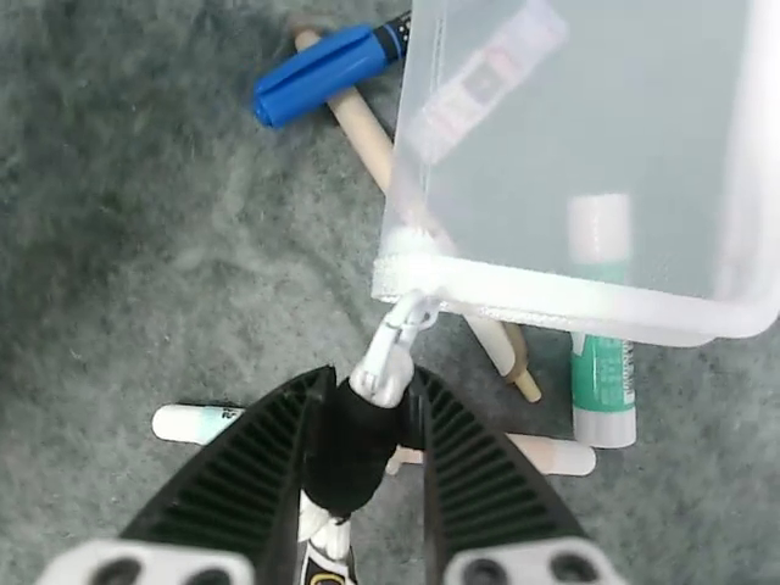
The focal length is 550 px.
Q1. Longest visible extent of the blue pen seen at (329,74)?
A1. about 5.7 centimeters

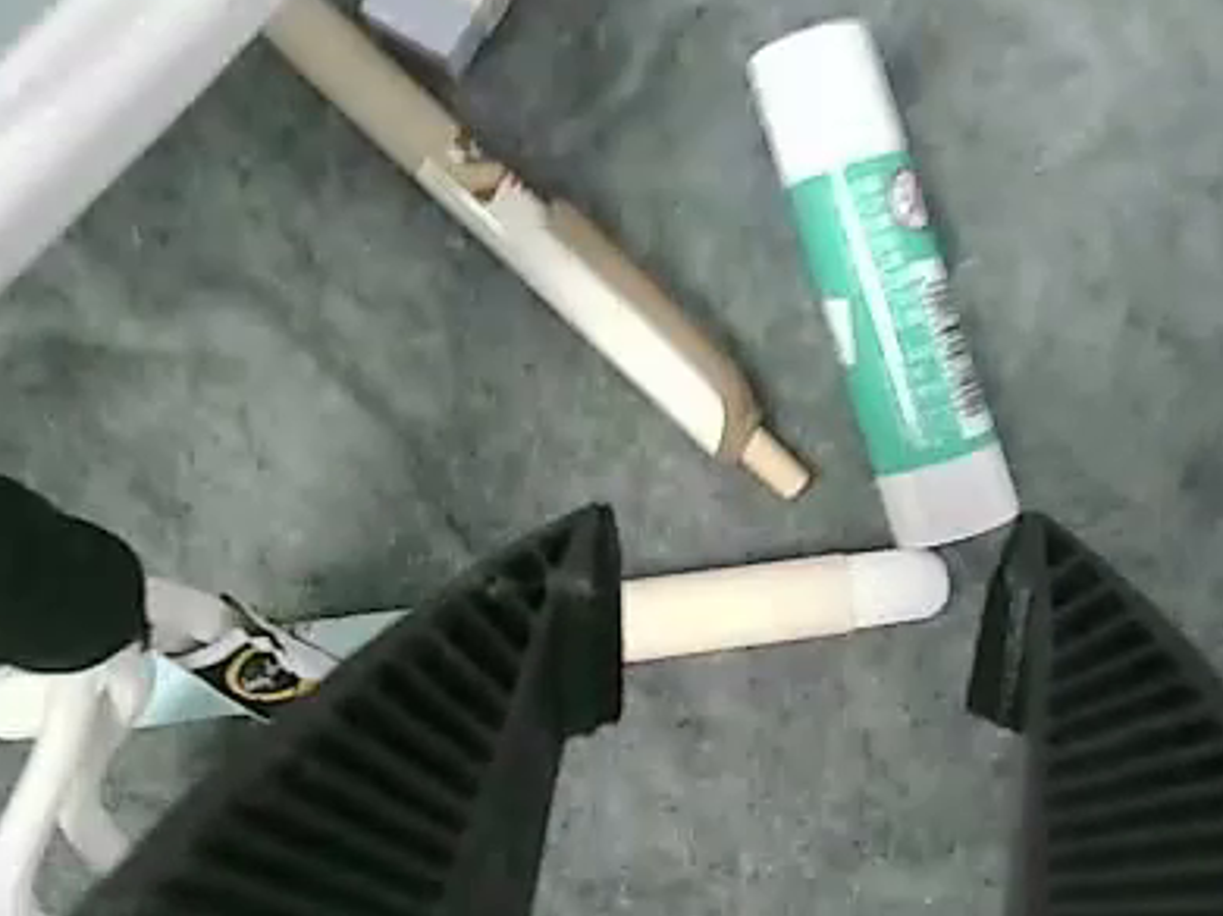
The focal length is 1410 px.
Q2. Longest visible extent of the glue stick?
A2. about 8.2 centimeters

